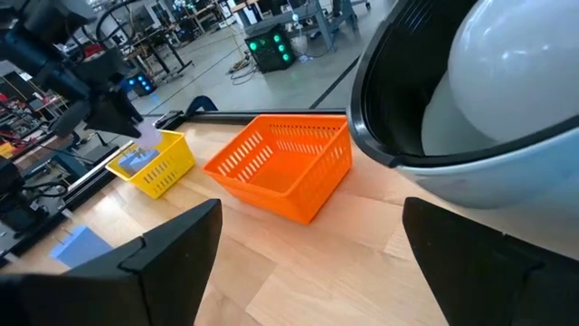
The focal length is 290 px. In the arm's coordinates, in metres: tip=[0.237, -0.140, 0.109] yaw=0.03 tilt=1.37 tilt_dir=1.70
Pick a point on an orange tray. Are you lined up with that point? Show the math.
Orange tray: pixel (282, 166)
Going straight down, the gripper lands: below the image
Gap right in the image ≈ -0.075 m
Gap up in the image ≈ 0.227 m
Image right, in the arm's axes = (cos(yaw), sin(yaw)) = (cos(0.03), sin(0.03)) = (1.000, 0.030)
Image up, in the arm's axes = (-sin(yaw), cos(yaw)) = (-0.030, 1.000)
Move = gap right · image right + gap up · image up = -0.075 · (1.000, 0.030) + 0.227 · (-0.030, 1.000) = (-0.082, 0.225) m
Goal = tip + move = (0.237, -0.140) + (-0.082, 0.225) = (0.155, 0.085) m
Distance to move = √((-0.082)² + 0.225²) = 0.239 m
Lined up (within 0.02 m)? 0.239 ≥ 0.02, so no
